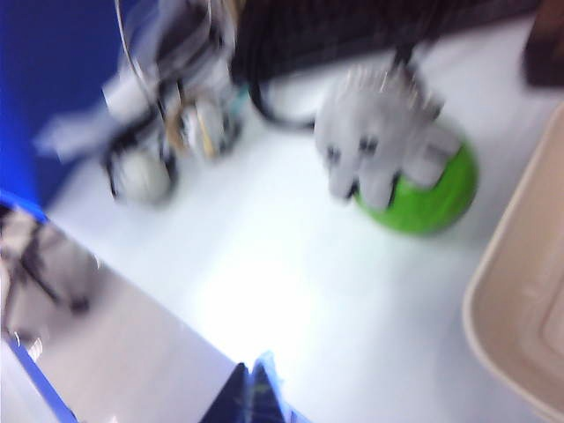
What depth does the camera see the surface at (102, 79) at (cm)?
59.4 centimeters
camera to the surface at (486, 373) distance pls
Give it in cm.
22.7 centimeters
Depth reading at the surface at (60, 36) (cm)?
54.0 centimeters
